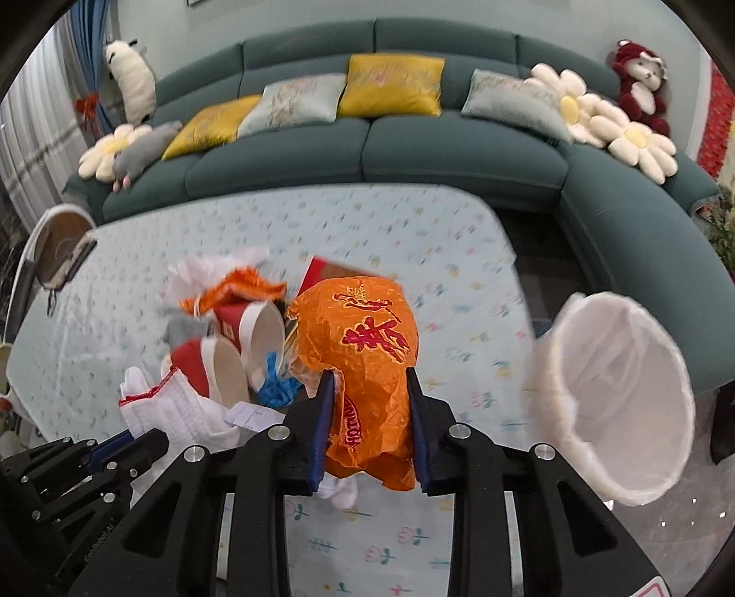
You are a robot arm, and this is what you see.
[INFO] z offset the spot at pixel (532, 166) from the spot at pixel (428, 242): 14 inches
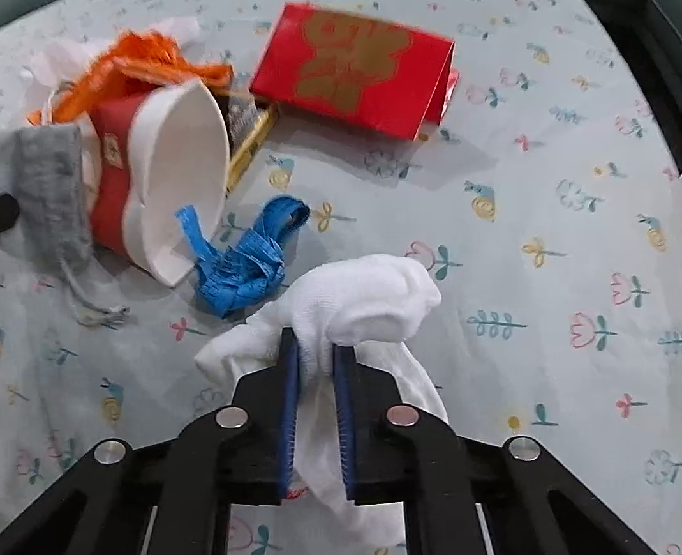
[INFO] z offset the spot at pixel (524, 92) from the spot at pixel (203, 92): 2 inches
